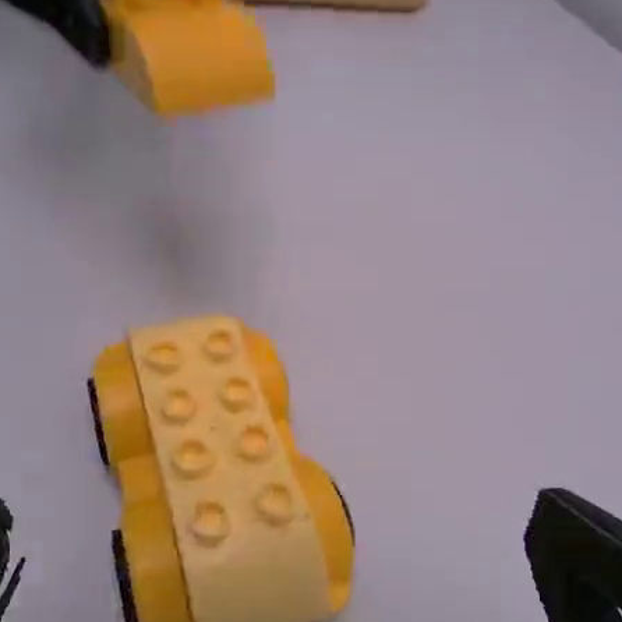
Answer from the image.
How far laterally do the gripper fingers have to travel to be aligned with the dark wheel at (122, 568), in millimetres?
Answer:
Left: 37 mm
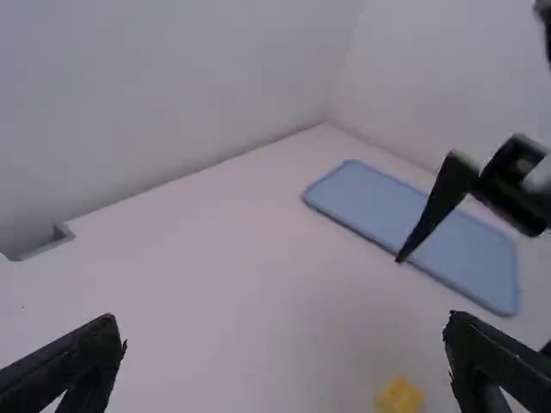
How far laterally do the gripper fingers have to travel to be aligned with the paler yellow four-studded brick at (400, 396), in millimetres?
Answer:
Right: 115 mm
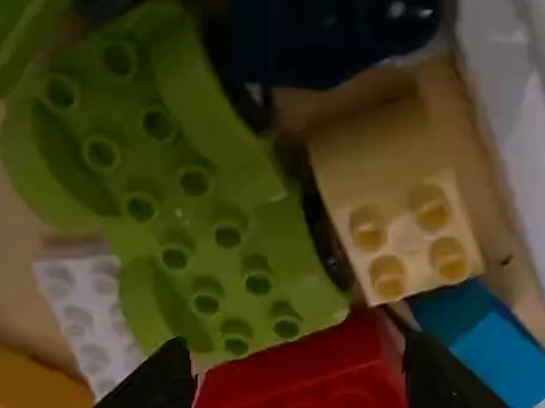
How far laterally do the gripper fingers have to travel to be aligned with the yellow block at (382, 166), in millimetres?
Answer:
Right: 20 mm
